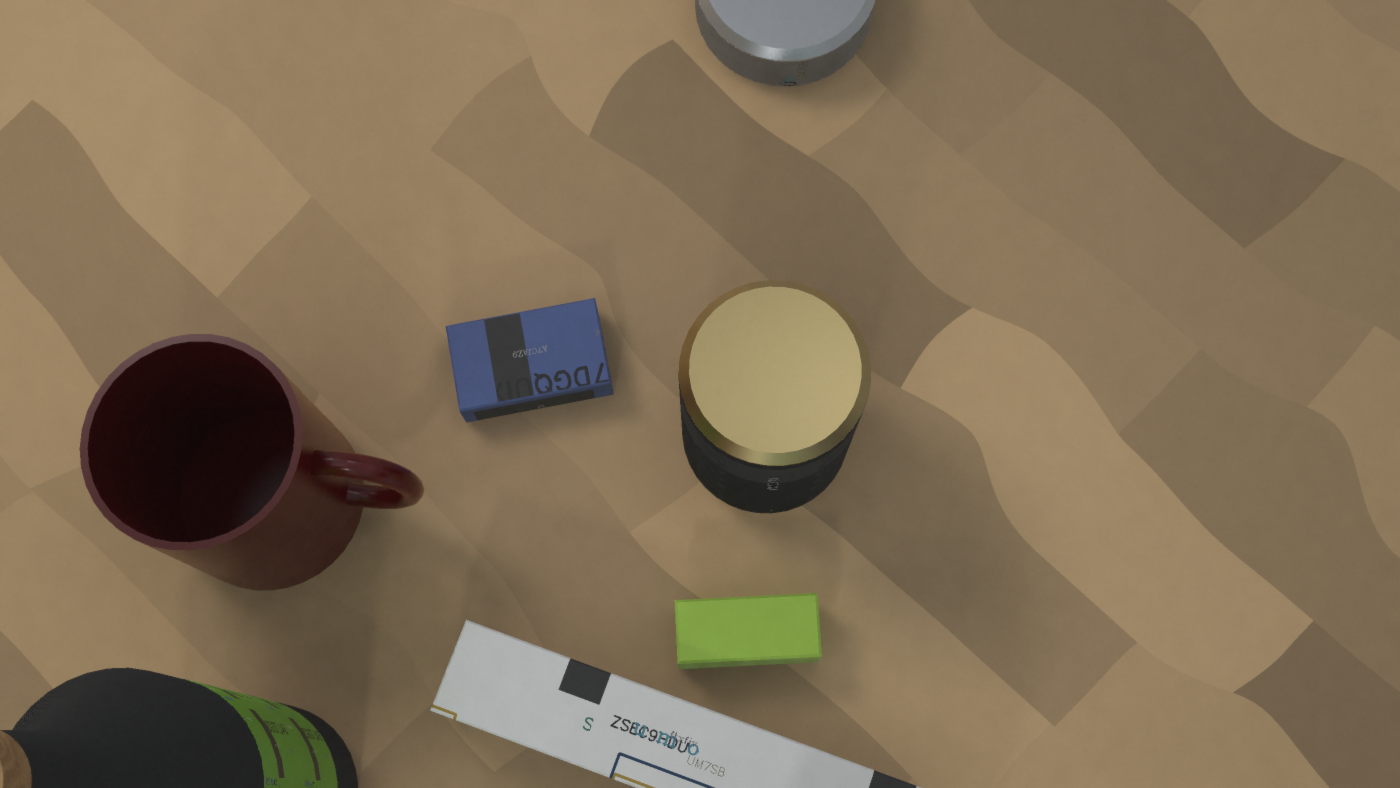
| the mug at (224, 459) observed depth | 713 millimeters |
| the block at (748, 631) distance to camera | 669 millimeters |
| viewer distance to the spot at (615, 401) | 723 millimeters |
